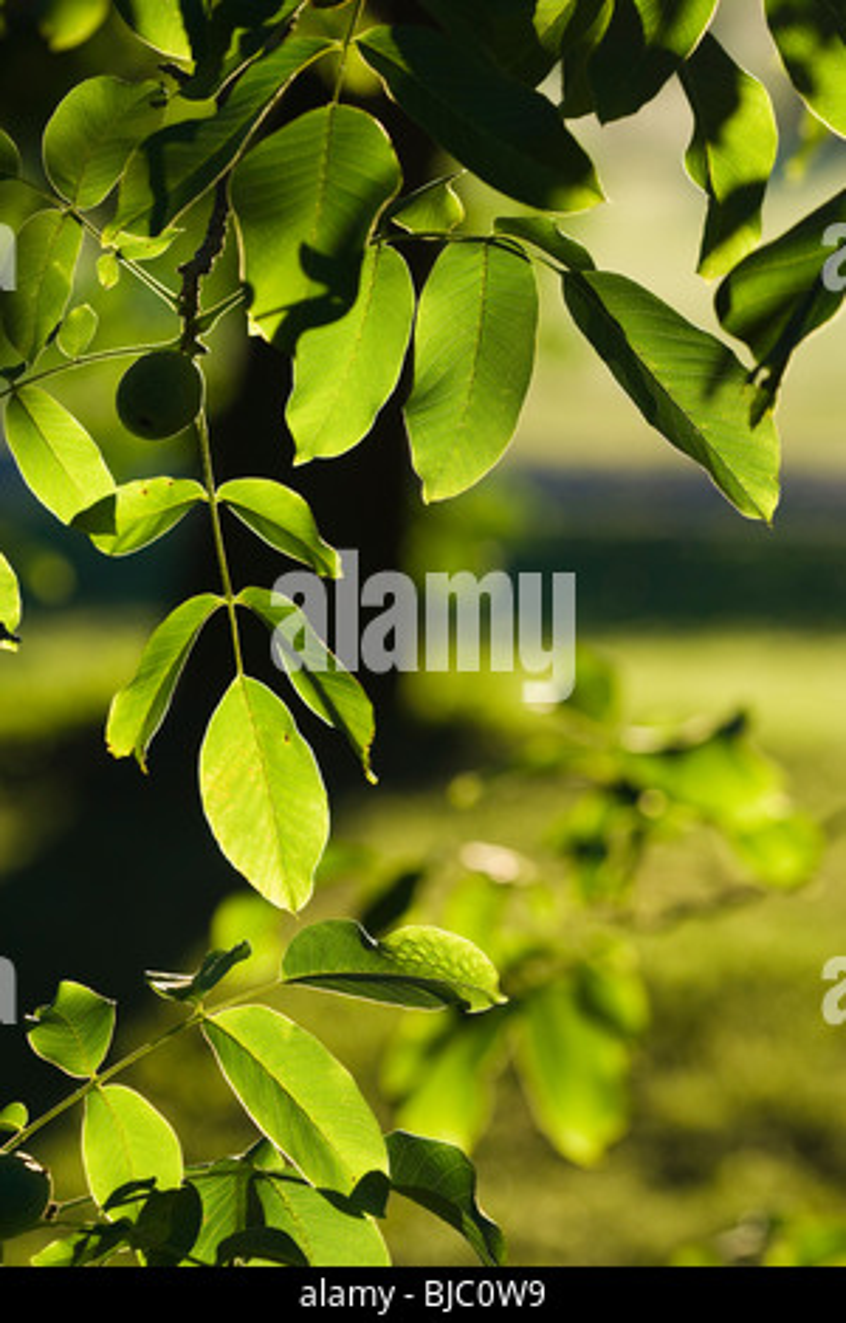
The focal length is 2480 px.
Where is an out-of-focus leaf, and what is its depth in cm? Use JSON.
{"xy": [728, 153], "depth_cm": 110.9}
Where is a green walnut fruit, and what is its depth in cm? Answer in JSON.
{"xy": [159, 396], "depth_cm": 109.4}
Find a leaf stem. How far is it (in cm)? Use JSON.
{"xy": [218, 534], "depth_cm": 117.3}
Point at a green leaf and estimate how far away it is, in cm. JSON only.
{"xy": [469, 365], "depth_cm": 112.4}
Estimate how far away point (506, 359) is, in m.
1.122
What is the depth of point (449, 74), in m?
1.018
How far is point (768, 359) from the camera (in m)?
1.065
